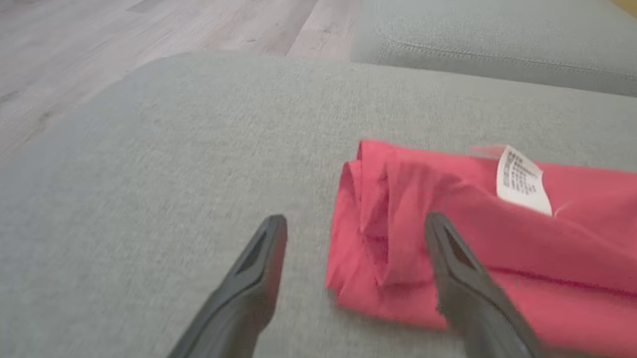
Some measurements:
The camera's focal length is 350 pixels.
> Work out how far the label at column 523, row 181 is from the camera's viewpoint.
15.8 centimetres
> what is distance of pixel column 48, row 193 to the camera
21.5 centimetres
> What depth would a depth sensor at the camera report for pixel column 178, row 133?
25.5 centimetres
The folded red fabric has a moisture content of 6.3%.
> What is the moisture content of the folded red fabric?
The folded red fabric has a moisture content of 6.3%.
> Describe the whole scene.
A folded piece of red fabric with a white printed tag lies on a grey upholstered surface. Two dark gripper fingers reach in from the bottom of the picture. Behind the grey surface are a light wood-look floor and another grey cushioned piece.
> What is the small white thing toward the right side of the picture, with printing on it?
A fabric tag
